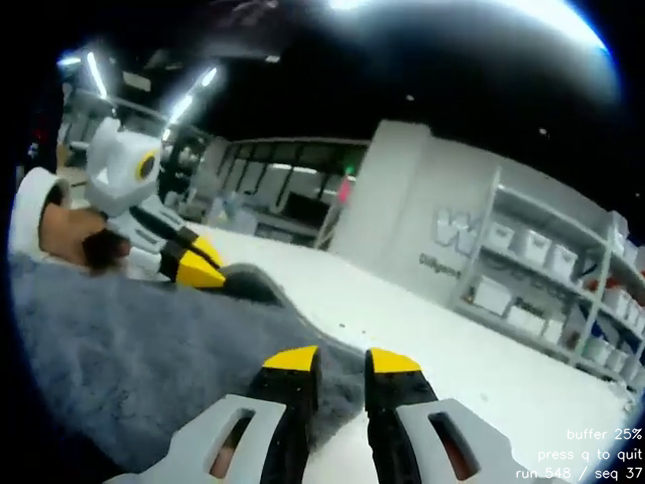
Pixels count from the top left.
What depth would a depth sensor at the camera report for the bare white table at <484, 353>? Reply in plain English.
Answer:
Around 0.36 m.
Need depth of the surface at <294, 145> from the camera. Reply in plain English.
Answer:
About 4.25 m.
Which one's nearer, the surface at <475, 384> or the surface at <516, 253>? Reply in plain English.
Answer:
I'd say the surface at <475, 384>.
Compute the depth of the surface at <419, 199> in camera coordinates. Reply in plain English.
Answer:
The camera is 2.43 m from the surface at <419, 199>.
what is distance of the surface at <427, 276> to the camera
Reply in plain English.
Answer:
About 2.30 m from the camera.
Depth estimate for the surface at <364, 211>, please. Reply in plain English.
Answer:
It's 2.70 m away.
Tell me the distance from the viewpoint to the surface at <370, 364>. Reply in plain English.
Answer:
Estimated at 0.10 m.
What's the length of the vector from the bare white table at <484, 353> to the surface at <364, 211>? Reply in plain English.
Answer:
roughly 2.45 m
